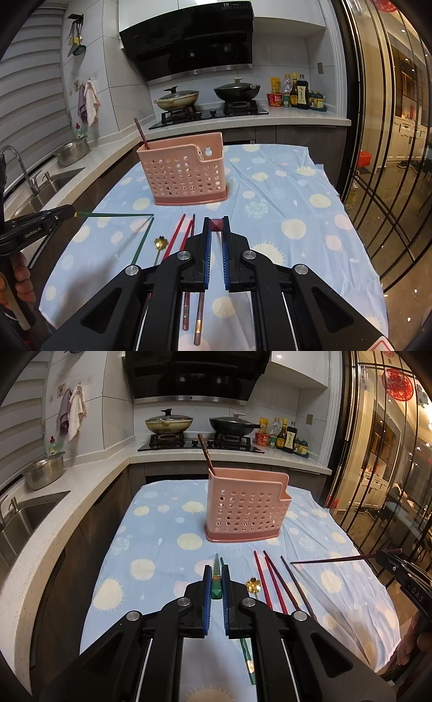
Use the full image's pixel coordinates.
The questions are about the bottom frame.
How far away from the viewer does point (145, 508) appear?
0.434 metres

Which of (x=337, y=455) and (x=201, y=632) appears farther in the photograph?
(x=337, y=455)

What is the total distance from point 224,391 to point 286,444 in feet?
2.098

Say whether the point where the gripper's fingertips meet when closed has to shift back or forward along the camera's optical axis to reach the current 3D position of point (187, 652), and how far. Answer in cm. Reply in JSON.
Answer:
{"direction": "forward", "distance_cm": 4.6}

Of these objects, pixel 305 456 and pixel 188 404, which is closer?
pixel 188 404

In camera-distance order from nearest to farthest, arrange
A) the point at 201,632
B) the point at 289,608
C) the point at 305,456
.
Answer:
the point at 201,632, the point at 289,608, the point at 305,456

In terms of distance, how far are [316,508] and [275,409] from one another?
1.151 meters

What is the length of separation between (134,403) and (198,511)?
1199 millimetres

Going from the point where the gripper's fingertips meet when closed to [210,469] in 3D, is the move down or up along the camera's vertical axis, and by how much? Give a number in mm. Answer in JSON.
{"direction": "up", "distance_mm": 145}

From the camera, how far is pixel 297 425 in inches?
47.67

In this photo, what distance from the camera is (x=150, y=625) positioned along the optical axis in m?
0.060

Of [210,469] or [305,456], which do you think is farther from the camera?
[305,456]

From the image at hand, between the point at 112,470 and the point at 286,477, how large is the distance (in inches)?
23.95

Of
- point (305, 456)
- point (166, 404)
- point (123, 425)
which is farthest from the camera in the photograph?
point (305, 456)

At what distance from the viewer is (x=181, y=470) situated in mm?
824

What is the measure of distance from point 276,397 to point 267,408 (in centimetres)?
15.2

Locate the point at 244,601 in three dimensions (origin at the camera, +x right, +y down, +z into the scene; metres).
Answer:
(0.013, 0.035, 0.073)

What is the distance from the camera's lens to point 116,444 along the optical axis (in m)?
0.784

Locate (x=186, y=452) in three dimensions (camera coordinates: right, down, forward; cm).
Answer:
(-15.2, -36.6, 76.3)

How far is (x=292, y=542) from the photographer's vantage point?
1.240ft

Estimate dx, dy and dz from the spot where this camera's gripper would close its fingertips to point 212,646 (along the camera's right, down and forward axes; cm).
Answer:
(-0.4, 13.1, 5.7)

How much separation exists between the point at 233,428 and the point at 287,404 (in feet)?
2.513

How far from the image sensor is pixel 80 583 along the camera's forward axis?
0.322 meters

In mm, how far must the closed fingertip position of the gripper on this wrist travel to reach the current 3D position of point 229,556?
202

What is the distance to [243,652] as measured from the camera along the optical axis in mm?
181

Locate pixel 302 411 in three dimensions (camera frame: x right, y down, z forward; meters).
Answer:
(0.780, -1.050, 1.088)

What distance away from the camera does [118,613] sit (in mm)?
202
